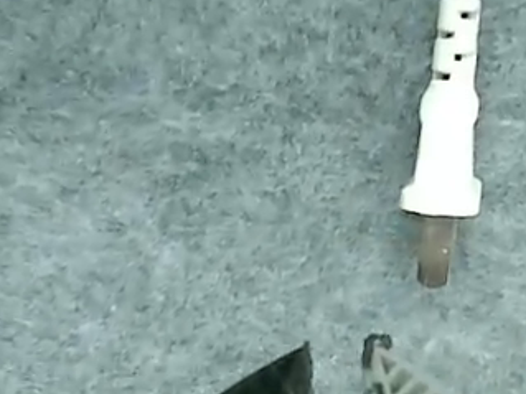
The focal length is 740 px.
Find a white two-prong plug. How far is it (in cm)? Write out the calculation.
Pixel: (444, 188)
Opposite edges: (441, 0), (441, 216)
Apparent size = 216 - 0 = 216 px
Real size ≈ 3.8 cm
Distance = focal length × real size / apparent size = 740 × 3.8 / 216 = 13.0 cm
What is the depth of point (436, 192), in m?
0.13
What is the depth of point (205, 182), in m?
0.16
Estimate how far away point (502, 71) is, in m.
0.14
